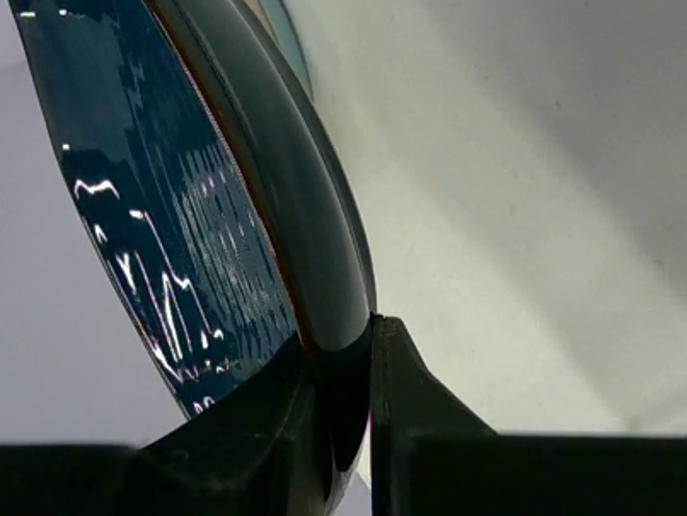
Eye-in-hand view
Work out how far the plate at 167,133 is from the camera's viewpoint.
The camera is 19 centimetres from the plate at 167,133.
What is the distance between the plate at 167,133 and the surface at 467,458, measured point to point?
It comes to 17 centimetres.
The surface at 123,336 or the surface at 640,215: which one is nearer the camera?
I'd say the surface at 640,215.
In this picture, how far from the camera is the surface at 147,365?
The camera is 75 centimetres from the surface at 147,365.
